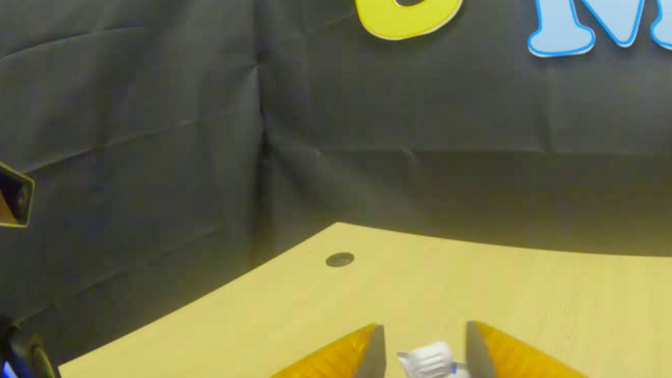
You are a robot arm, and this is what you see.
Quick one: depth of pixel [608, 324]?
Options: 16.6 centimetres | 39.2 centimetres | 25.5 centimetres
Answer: 25.5 centimetres
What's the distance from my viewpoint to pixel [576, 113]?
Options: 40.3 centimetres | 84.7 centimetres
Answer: 40.3 centimetres
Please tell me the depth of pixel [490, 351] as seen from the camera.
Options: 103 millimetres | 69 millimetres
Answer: 103 millimetres
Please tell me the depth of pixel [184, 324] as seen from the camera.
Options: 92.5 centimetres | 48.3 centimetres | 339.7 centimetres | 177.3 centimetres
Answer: 48.3 centimetres
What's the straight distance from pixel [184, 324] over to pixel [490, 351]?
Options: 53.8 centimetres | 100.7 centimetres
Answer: 53.8 centimetres
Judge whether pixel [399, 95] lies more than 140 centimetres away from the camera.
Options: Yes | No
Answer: No
